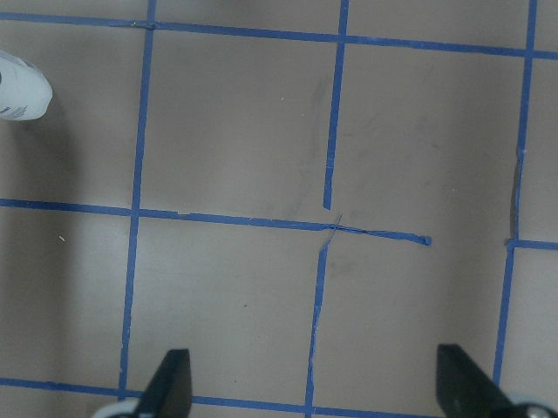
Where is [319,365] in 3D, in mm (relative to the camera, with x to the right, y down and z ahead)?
(51, 200, 522)

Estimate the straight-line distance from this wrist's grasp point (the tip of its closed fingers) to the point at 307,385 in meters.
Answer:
0.400

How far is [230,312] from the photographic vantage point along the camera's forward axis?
0.521m

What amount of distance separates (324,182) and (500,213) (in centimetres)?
22.6

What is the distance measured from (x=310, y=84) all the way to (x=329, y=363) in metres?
0.357

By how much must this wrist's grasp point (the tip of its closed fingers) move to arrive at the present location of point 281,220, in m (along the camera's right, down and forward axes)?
(-0.011, -0.045, 0.356)

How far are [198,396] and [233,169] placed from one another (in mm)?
299

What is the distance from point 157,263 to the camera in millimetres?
521

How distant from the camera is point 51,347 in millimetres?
526

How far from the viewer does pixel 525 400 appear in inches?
20.40

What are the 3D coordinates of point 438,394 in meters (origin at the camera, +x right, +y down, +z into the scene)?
(0.057, 0.066, 0.145)

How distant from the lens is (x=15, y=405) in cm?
53.0

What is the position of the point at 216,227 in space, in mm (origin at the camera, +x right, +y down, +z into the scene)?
(-81, 22, 518)

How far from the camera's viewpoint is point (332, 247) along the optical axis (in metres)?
0.516

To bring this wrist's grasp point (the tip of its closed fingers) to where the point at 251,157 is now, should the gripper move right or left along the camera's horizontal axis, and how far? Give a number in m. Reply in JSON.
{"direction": "left", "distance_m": 0.048}

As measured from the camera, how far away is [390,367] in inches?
20.48

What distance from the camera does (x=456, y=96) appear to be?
1.663 ft

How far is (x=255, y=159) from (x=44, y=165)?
27.1 centimetres

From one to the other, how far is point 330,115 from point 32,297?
450 millimetres

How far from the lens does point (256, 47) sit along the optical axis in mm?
509

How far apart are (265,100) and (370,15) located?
16.8 centimetres

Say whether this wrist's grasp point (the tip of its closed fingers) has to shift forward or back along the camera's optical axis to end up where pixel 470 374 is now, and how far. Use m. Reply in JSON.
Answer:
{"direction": "back", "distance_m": 0.039}
